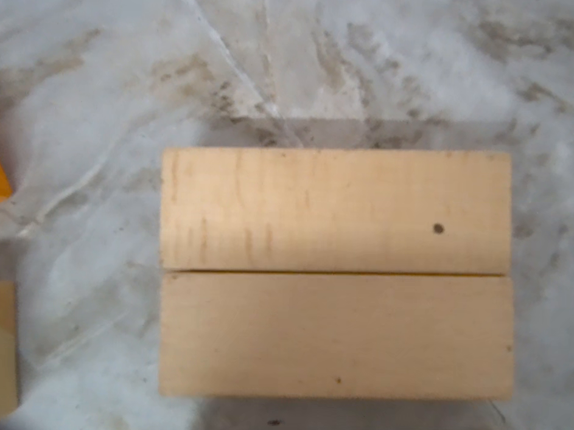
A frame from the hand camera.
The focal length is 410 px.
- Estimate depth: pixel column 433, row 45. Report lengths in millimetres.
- ~101 mm
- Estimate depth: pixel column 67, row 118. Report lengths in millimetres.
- ~114 mm
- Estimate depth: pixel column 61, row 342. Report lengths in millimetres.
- ~109 mm
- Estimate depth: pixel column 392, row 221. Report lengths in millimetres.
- ~85 mm
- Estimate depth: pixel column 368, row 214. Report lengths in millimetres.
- ~86 mm
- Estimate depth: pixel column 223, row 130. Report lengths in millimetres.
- ~108 mm
